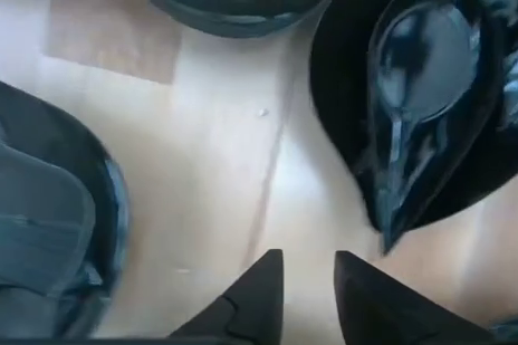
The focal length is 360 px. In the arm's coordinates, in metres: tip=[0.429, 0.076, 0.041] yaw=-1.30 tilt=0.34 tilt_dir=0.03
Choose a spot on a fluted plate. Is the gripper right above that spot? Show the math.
Fluted plate: pixel (7, 223)
Going straight down, the gripper lands at: (294, 244)
Offset right in the picture: about -0.102 m
Offset up in the picture: about 0.010 m
Picture right, in the arm's axes = (cos(yaw), sin(yaw)) = (cos(-1.30), sin(-1.30)) = (0.267, -0.964)
Picture up, in the arm's axes = (-sin(yaw), cos(yaw)) = (0.964, 0.267)
Move = offset right * picture right + offset up * picture up = -0.102 * (0.267, -0.964) + 0.010 * (0.964, 0.267) = (-0.018, 0.101) m
Target = tip + move = (0.429, 0.076) + (-0.018, 0.101) = (0.411, 0.177) m
Distance to move = sqrt((-0.018)^2 + 0.101^2) = 0.103 m
Lined up (within 0.02 m)? 0.103 >= 0.02, so no
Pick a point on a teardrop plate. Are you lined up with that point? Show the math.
Teardrop plate: pixel (460, 142)
Going straight down, the gripper lands at: (294, 244)
Offset right in the picture: about 0.052 m
Offset up in the picture: about 0.037 m
Picture right, in the arm's axes = (cos(yaw), sin(yaw)) = (cos(-1.30), sin(-1.30)) = (0.267, -0.964)
Picture up, in the arm's axes = (-sin(yaw), cos(yaw)) = (0.964, 0.267)
Move = offset right * picture right + offset up * picture up = 0.052 * (0.267, -0.964) + 0.037 * (0.964, 0.267) = (0.050, -0.040) m
Target = tip + move = (0.429, 0.076) + (0.050, -0.040) = (0.479, 0.036) m
Distance to move = sqrt(0.050^2 + (-0.040)^2) = 0.064 m
Lined up (within 0.02 m)? 0.064 >= 0.02, so no
